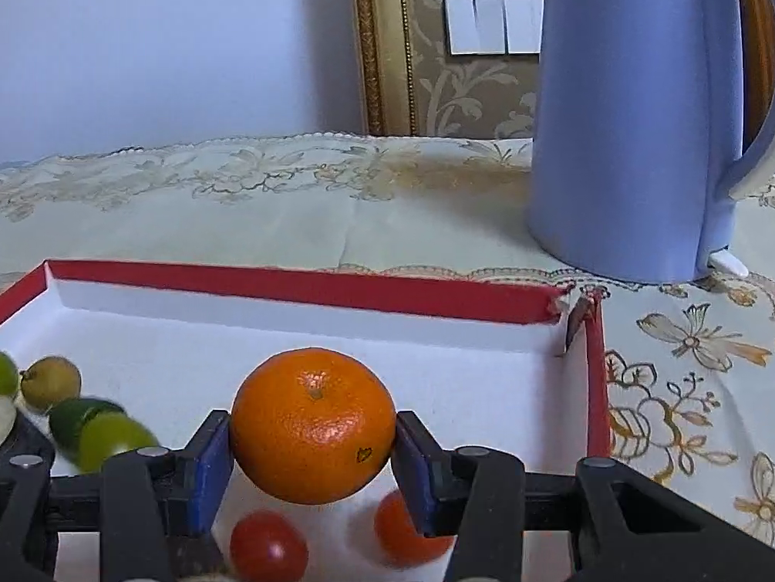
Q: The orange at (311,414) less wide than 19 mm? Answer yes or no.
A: No
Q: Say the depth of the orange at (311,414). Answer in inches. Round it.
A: Around 5 in
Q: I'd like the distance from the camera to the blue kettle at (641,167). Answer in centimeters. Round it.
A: Around 28 cm
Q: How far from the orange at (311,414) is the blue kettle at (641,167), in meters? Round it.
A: Around 0.26 m
